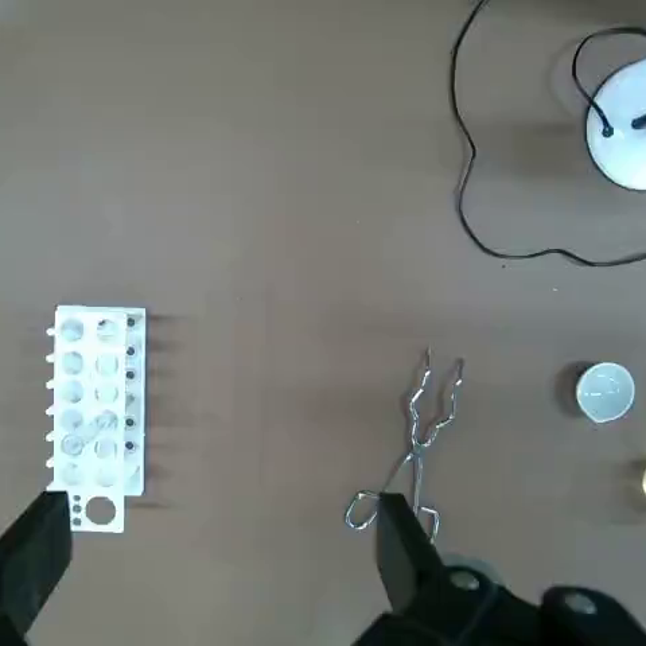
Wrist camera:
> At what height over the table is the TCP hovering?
Approx. 44.6 centimeters
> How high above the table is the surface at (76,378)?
Approx. 9.7 centimeters
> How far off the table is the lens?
Approx. 59.6 centimeters
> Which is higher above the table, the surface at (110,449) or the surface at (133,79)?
The surface at (110,449)
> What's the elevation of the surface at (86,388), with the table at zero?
Approx. 9.6 centimeters
